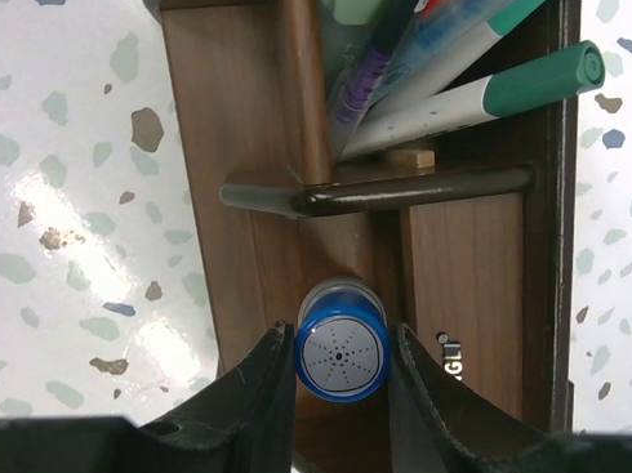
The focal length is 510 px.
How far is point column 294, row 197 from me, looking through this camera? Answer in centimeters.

15.1

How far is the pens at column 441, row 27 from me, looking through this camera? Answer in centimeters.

14.3

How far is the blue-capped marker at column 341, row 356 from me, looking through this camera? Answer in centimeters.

13.6

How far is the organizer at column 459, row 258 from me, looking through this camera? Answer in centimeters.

16.2

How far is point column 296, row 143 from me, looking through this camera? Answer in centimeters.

17.0

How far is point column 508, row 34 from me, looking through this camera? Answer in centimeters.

15.5

